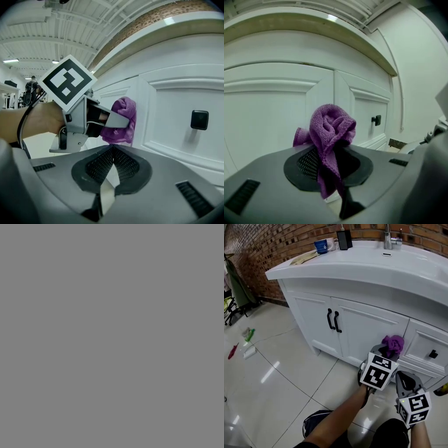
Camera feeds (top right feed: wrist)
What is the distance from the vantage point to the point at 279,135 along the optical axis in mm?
80

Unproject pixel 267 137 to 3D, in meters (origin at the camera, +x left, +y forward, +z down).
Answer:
(0.109, 0.069, 0.043)

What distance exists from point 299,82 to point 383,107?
0.275m

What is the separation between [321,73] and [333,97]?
4.8cm

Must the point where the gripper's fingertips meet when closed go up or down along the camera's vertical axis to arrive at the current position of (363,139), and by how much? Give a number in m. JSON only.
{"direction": "down", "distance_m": 0.026}

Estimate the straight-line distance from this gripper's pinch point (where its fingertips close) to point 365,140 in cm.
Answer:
12.4

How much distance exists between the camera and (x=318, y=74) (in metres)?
0.100

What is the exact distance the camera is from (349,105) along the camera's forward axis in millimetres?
134

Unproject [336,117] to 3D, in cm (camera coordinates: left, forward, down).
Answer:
(-0.1, 9.3, 0.8)

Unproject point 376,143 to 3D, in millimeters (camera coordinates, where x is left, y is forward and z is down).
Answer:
(-146, 212, 113)

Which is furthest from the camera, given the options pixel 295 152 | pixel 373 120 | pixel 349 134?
pixel 373 120

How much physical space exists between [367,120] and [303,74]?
186mm

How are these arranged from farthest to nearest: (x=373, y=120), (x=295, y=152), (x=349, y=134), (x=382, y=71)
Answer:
(x=382, y=71), (x=373, y=120), (x=349, y=134), (x=295, y=152)

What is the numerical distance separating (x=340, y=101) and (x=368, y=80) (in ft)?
0.402

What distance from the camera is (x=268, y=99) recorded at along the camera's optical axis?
0.068 meters

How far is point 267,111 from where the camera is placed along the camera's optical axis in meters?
0.069

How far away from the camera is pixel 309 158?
63 mm

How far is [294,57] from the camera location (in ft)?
0.254

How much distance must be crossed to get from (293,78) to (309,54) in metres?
0.057

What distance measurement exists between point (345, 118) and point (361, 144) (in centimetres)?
13.5

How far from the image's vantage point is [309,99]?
0.098 metres

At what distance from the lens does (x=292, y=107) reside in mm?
88

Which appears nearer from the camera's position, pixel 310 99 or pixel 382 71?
pixel 310 99

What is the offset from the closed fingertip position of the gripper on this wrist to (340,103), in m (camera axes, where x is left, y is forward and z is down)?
(-0.017, 0.012, -0.067)

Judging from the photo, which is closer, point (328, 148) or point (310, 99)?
point (328, 148)

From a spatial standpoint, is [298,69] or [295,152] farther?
[298,69]

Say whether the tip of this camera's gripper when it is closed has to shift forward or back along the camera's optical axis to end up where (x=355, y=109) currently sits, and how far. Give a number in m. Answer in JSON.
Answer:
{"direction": "forward", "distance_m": 0.039}
